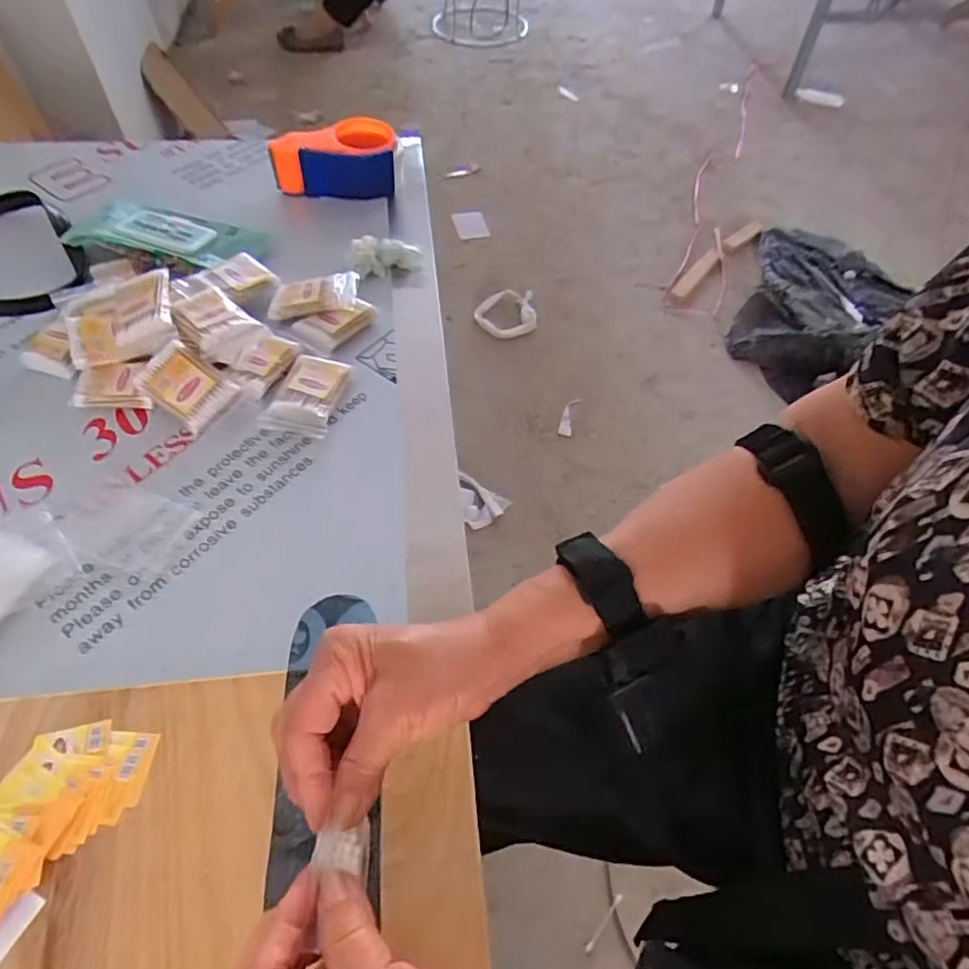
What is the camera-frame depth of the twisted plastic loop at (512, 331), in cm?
141.8
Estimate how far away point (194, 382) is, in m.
0.57
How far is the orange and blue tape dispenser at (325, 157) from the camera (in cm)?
80.6
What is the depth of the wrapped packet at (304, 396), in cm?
59.6
